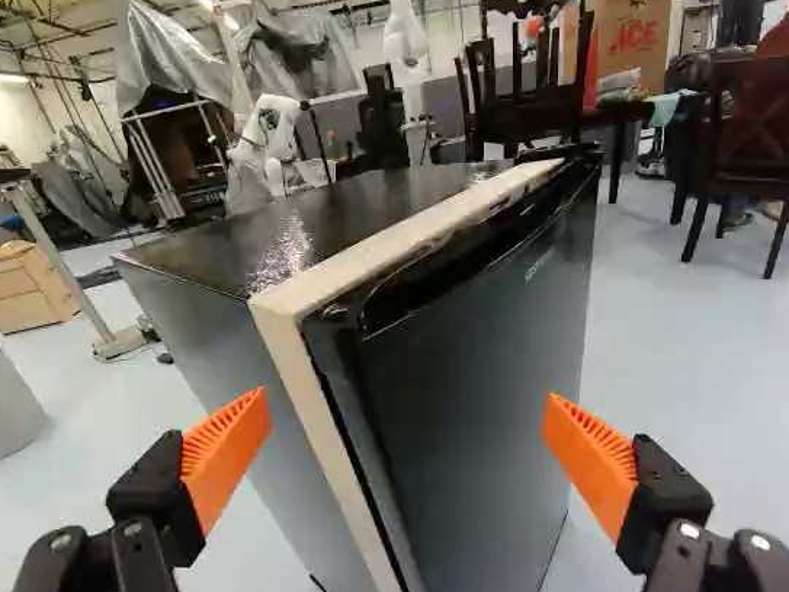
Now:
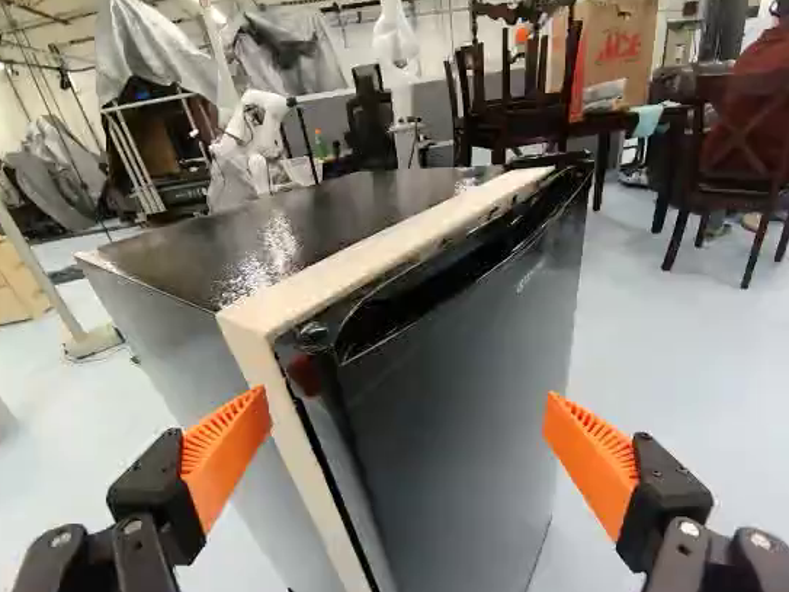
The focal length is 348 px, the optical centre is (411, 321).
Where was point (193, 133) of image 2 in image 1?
[211, 138]
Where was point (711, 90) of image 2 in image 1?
[729, 77]
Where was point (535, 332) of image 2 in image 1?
[547, 320]
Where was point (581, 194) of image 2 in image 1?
[592, 183]
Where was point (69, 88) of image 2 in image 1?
[90, 98]
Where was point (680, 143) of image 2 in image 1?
[698, 132]
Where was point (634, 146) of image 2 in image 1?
[651, 136]
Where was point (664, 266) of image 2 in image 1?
[684, 258]
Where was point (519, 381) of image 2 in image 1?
[531, 368]
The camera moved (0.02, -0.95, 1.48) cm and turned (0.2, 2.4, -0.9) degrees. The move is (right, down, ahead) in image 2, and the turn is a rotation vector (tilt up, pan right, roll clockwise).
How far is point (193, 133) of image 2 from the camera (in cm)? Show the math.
Match in image 1: (211, 138)
Lens distortion: small
Corrected for the turn = (211, 138) rotated by (-0.2, -2.4, 0.9) degrees = (195, 132)
Parallax in x = 195 - 193 = 2 px, too small to triangulate
Depth by eye ~ 412.7 cm
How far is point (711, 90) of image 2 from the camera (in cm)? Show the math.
Match in image 1: (729, 77)
Lens distortion: too large to triangulate
Depth by eye ~ 152.0 cm
